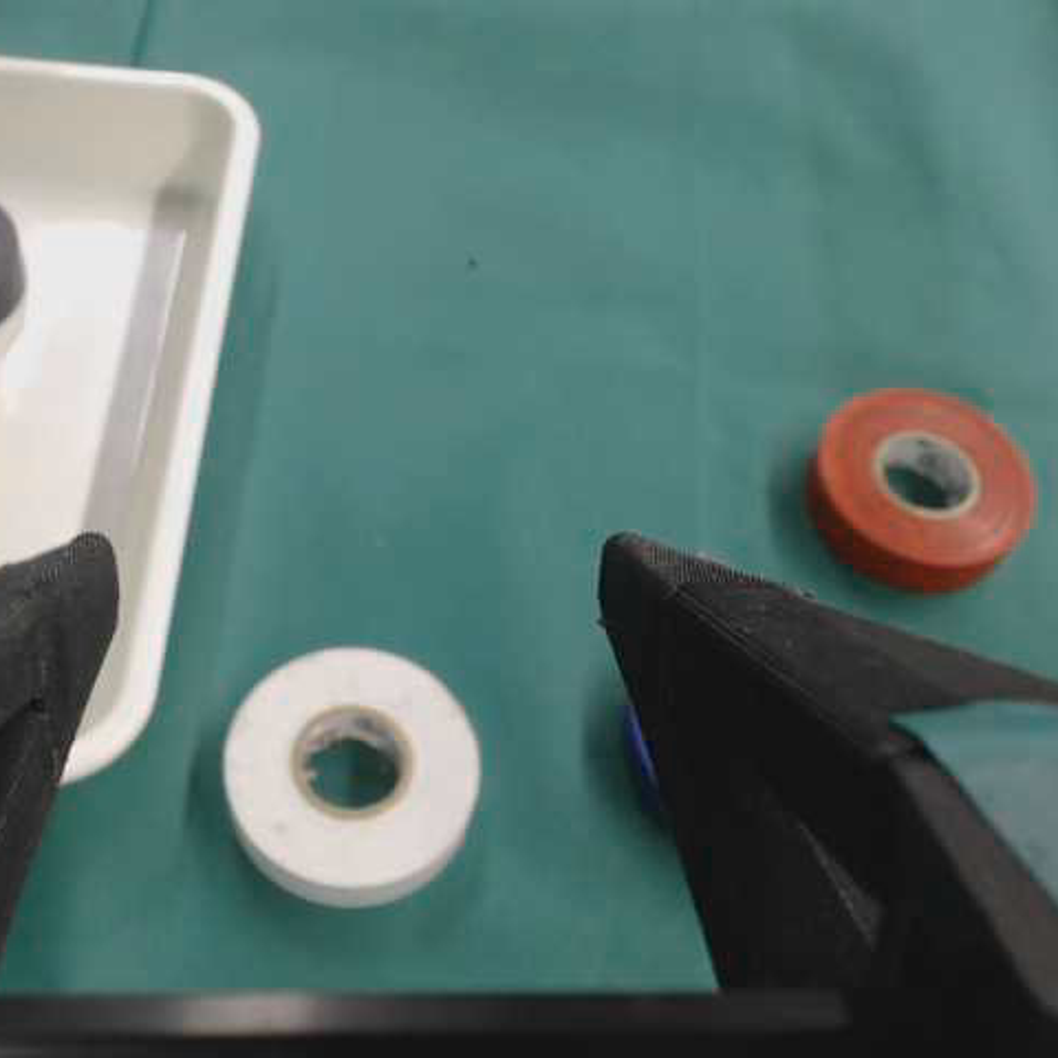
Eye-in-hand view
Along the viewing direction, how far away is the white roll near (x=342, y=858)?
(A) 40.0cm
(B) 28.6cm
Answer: (A)
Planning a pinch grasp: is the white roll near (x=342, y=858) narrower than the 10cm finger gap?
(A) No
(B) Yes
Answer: (B)
